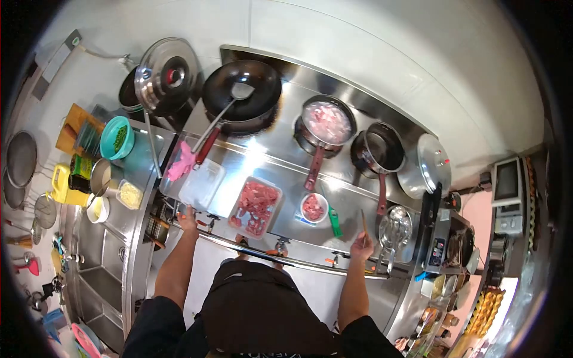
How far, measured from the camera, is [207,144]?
0.560 metres

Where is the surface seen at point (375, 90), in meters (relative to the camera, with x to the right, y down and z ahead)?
(0.458, -0.468, 0.722)

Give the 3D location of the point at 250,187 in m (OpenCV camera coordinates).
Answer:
(-0.116, 0.007, 0.675)

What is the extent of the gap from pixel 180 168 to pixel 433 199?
1.099m

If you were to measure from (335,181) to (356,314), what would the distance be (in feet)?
1.832

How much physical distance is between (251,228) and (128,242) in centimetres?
58.8

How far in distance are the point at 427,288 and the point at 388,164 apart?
2.536 ft

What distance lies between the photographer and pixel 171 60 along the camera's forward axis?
0.569 meters

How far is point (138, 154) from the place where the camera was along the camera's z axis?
0.666 m

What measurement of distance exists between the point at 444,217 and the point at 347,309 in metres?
0.811

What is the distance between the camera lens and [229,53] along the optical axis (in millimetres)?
695

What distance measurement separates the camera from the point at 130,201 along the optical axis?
58.7 centimetres

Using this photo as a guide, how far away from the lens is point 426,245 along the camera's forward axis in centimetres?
76.3

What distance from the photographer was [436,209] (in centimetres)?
58.4

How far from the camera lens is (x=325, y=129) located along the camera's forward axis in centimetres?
69.5

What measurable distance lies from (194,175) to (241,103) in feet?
1.277

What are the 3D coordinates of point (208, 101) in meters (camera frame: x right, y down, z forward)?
(-0.327, -0.378, 0.711)

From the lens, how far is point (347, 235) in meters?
0.765
